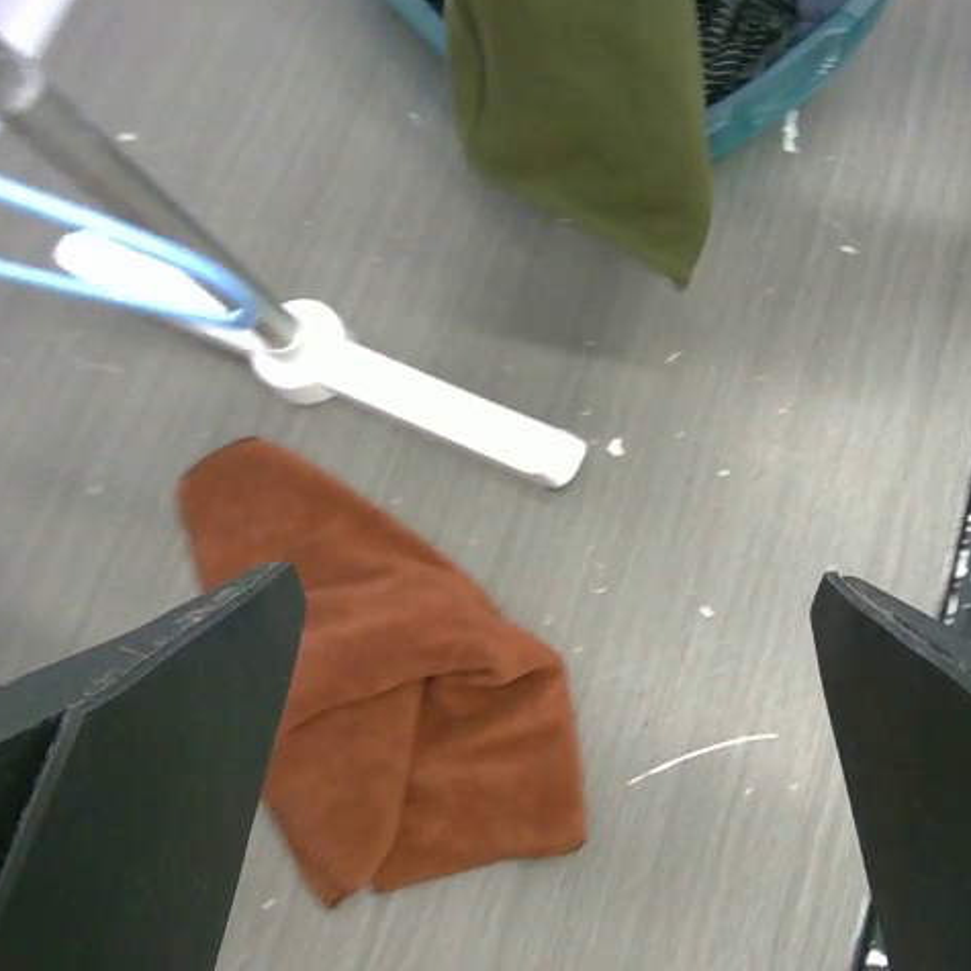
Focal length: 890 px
which way to slide the teal basket at [749, 111] so it lines up with the gripper, left or right in the photo? Return JSON.
Answer:
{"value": "left"}
Relative to the photo, should the rust-brown cloth at [424, 781] be pushed down or up so it arrives at the teal basket at [749, 111]? Return JSON.
Answer:
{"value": "up"}
is the rust-brown cloth at [424, 781] on the left or right of the robot's hand in this shot? Return JSON.
Answer:
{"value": "left"}
